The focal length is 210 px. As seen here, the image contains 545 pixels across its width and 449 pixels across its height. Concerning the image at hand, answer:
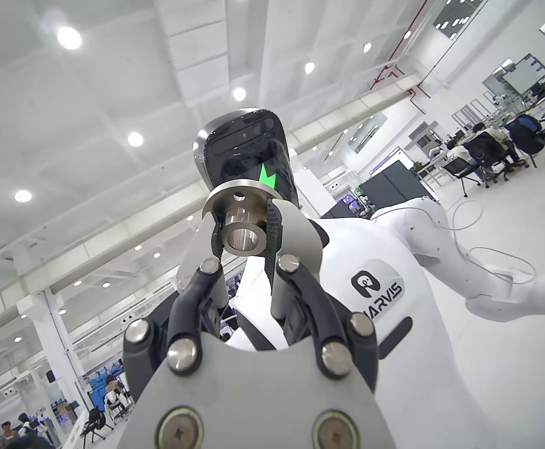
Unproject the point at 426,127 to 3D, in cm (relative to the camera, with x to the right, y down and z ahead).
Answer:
(494.1, -268.0, 576.0)

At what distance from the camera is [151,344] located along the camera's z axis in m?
0.065

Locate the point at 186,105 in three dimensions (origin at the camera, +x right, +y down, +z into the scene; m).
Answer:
(-1.335, -1.985, 3.602)

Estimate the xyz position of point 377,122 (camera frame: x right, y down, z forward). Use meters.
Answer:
(3.824, -3.124, 6.513)

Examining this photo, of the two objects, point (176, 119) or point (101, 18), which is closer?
point (101, 18)

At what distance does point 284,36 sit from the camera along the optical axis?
3.536 meters

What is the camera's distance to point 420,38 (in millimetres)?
5177

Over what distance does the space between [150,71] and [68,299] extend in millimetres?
6007

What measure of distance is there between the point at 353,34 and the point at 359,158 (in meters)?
3.427

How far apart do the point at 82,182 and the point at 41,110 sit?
1.449 meters

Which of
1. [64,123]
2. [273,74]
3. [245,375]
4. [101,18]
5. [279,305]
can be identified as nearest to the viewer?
[245,375]

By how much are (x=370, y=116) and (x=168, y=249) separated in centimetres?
732.4

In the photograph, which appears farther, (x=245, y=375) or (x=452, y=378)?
(x=452, y=378)

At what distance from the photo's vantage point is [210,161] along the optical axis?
311mm

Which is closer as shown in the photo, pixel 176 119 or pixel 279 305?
pixel 279 305

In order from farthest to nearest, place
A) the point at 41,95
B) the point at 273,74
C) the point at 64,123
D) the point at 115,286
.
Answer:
1. the point at 115,286
2. the point at 273,74
3. the point at 64,123
4. the point at 41,95

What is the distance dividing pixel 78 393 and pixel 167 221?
403.6 centimetres

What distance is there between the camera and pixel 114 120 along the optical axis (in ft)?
10.284

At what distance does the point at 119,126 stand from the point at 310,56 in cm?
396.1

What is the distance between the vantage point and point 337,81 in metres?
5.263

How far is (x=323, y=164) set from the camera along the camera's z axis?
23.272ft

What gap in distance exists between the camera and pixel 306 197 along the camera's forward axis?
15.409 ft

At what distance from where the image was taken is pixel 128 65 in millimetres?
2655
